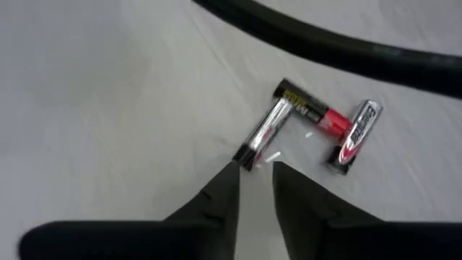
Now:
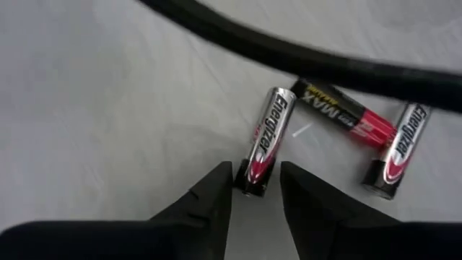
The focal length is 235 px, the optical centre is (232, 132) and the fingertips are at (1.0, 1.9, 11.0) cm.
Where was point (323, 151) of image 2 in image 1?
[299, 140]
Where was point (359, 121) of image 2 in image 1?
[323, 117]
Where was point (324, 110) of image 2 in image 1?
[297, 109]
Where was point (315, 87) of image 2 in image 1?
[290, 90]
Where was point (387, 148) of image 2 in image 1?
[345, 137]
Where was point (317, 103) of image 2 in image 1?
[292, 103]
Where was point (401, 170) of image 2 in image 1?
[352, 153]
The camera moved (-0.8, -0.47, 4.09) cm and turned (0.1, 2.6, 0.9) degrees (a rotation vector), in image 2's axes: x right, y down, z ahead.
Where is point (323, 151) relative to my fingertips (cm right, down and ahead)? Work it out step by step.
Same point in image 1: (299, 140)
Lens distortion: small
With the camera's turn undone = (299, 140) rotated by (-0.1, -2.6, -0.9) degrees = (288, 139)
Shift in x = 288 − 323 = -35 px
Pixels from centre = 288 − 232 = 56 px
Depth = (focal length × move right − pixels from centre × move ahead) ÷ shift = (235 × (-0.8) − 56 × 4.09) ÷ (-35) = (-188 − 229.04) ÷ (-35) = -417.04 ÷ (-35) = 11.9 cm
Right of the camera = (x − centre x) × depth ÷ focal length = (323 − 232) × 11.9 ÷ 235 = 4.6 cm
Down from the camera = (y − centre y) × depth ÷ focal length = (151 − 132) × 11.9 ÷ 235 = 1.0 cm
Offset = (right, down, depth) − fingertips = (4.6, 1.0, 11.9) − (1.0, 1.9, 11.0) = (3.6, -0.9, 0.9) cm
Would closing now pinch that exact spot? maybe
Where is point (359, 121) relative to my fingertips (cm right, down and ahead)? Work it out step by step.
Same point in image 1: (323, 117)
Lens distortion: small
With the camera's turn undone = (323, 117) rotated by (-0.1, -2.6, -0.9) degrees = (311, 116)
Shift in x = 311 − 359 = -48 px
Pixels from centre = 311 − 232 = 79 px
Depth = (focal length × move right − pixels from centre × move ahead) ÷ shift = (235 × (-0.8) − 79 × 4.09) ÷ (-48) = (-188 − 323.11) ÷ (-48) = -511.11 ÷ (-48) = 10.6 cm
Right of the camera = (x − centre x) × depth ÷ focal length = (359 − 232) × 10.6 ÷ 235 = 5.7 cm
Down from the camera = (y − centre y) × depth ÷ focal length = (121 − 132) × 10.6 ÷ 235 = -0.5 cm
Offset = (right, down, depth) − fingertips = (5.7, -0.5, 10.6) − (1.0, 1.9, 11.0) = (4.7, -2.4, -0.4) cm
Would closing now pinch that exact spot? no
